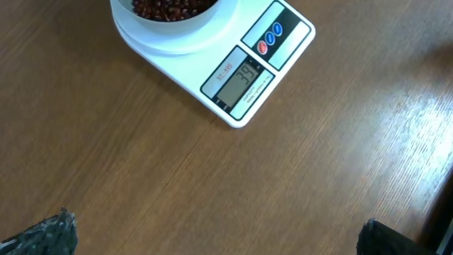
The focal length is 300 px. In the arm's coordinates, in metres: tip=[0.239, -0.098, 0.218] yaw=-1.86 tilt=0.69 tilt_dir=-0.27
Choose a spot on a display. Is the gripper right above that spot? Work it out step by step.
Display: at (245, 76)
Spot straight below the gripper: (223, 209)
Gap right in the image ~ 0.022 m
Gap up in the image ~ 0.143 m
Image right, in the arm's axes = (cos(yaw), sin(yaw)) = (cos(-1.86), sin(-1.86)) = (-0.285, -0.958)
Image up, in the arm's axes = (-sin(yaw), cos(yaw)) = (0.958, -0.285)
Move = gap right * image right + gap up * image up = 0.022 * (-0.285, -0.958) + 0.143 * (0.958, -0.285) = (0.131, -0.062) m
Goal = tip + move = (0.239, -0.098) + (0.131, -0.062) = (0.370, -0.160) m
Distance to move = sqrt(0.131**2 + (-0.062)**2) = 0.145 m
Lined up (within 0.02 m)? 0.145 >= 0.02, so no
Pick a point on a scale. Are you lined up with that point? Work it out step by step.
Scale: at (228, 61)
Spot straight below the gripper: (223, 209)
Gap right in the image ~ 0.004 m
Gap up in the image ~ 0.159 m
Image right, in the arm's axes = (cos(yaw), sin(yaw)) = (cos(-1.86), sin(-1.86)) = (-0.285, -0.958)
Image up, in the arm's axes = (-sin(yaw), cos(yaw)) = (0.958, -0.285)
Move = gap right * image right + gap up * image up = 0.004 * (-0.285, -0.958) + 0.159 * (0.958, -0.285) = (0.151, -0.049) m
Goal = tip + move = (0.239, -0.098) + (0.151, -0.049) = (0.390, -0.147) m
Distance to move = sqrt(0.151**2 + (-0.049)**2) = 0.159 m
Lined up (within 0.02 m)? 0.159 >= 0.02, so no
